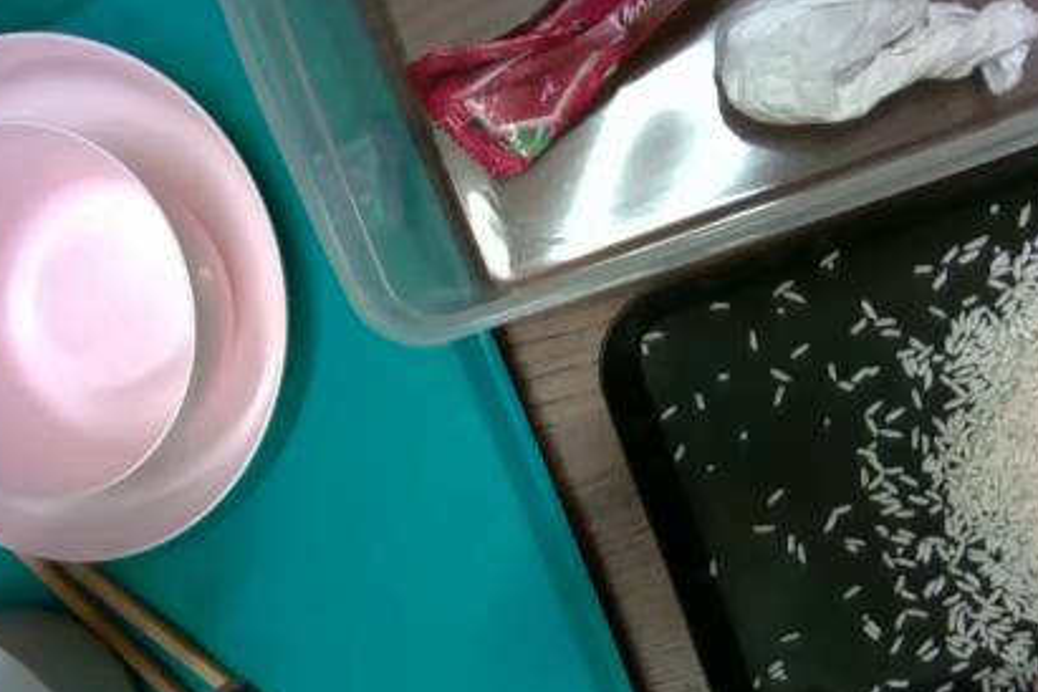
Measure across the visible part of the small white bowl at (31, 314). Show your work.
True size ≈ 12.9 cm
Opposite edges: (30, 125), (30, 496)
Size in pixels = 496 - 125 = 371 px
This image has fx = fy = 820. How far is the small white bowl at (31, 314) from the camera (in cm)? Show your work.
Depth = focal length × true size / size in pixels = 820 × 12.9 / 371 = 28.5 cm
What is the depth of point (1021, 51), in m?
0.226
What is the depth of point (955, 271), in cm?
25.3
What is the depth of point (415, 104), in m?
0.266
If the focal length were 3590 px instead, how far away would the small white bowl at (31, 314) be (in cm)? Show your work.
Depth = focal length × true size / size in pixels = 3590 × 12.9 / 371 = 124.8 cm
